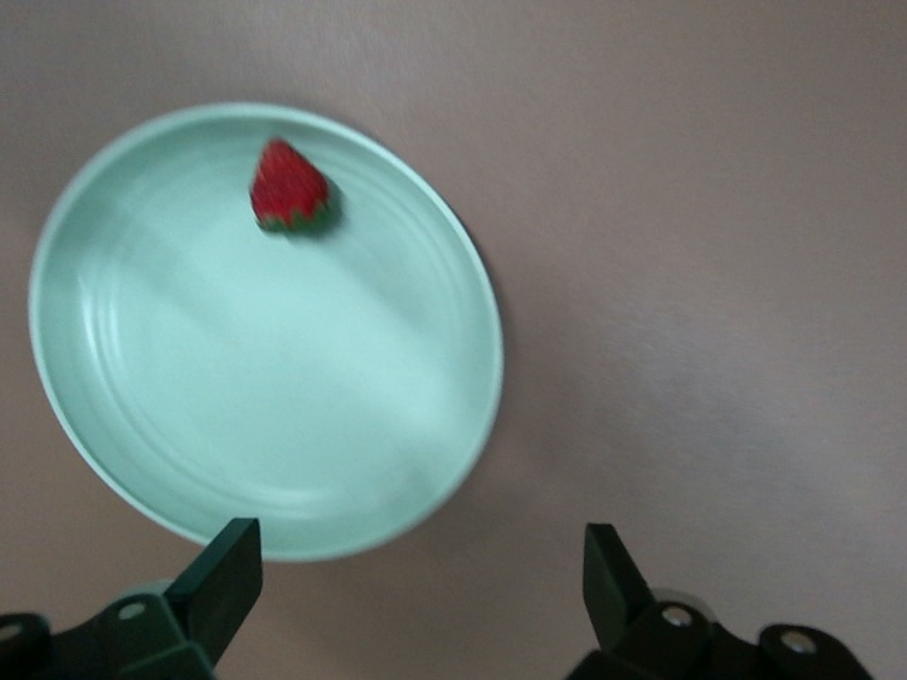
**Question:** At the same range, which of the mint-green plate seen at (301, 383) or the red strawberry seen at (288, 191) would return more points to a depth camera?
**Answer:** the mint-green plate

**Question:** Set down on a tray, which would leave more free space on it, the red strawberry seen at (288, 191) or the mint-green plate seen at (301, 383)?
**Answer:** the red strawberry

